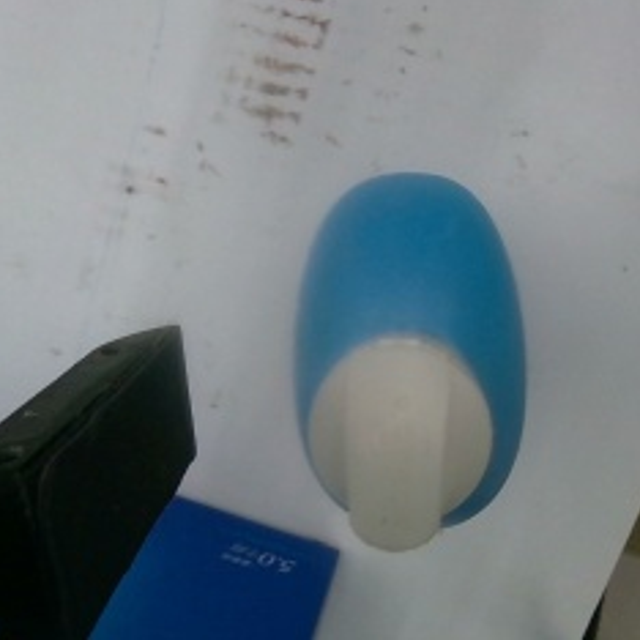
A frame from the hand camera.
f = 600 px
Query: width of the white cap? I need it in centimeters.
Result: 3.2 cm.
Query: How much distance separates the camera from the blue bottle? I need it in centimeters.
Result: 10.2 cm.
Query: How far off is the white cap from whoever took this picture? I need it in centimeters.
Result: 9.7 cm.
